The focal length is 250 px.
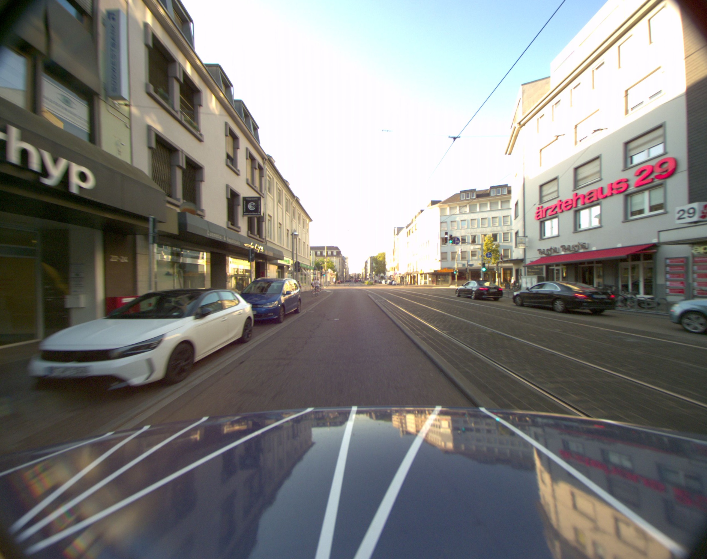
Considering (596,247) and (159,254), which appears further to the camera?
(596,247)

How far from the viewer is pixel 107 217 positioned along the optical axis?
5467mm

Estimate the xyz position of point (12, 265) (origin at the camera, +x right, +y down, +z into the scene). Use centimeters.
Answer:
(-1007, -49, 730)

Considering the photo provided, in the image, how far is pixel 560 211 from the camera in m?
19.4

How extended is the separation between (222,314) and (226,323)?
0.23 metres

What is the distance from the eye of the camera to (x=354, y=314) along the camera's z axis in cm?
1228

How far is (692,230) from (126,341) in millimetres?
19516

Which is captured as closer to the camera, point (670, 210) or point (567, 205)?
point (670, 210)

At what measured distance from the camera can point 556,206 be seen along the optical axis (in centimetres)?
1976

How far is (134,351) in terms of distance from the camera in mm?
3380

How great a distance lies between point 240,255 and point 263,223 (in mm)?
5092

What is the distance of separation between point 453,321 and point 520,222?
2164cm

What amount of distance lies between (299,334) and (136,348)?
15.9 ft

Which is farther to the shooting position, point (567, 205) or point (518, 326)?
point (567, 205)

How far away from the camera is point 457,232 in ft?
161

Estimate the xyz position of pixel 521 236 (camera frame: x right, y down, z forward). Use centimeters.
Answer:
(1662, -459, 2482)

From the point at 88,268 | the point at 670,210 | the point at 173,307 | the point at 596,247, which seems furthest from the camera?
the point at 596,247

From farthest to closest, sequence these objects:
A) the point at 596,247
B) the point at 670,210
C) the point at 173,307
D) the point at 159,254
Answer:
the point at 596,247 → the point at 670,210 → the point at 159,254 → the point at 173,307

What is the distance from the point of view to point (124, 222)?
19.2ft

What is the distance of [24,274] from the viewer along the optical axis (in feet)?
24.1

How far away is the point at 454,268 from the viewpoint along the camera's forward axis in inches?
1942

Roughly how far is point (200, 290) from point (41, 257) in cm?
501

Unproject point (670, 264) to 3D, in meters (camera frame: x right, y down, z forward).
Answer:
(16.17, -0.91, 12.72)
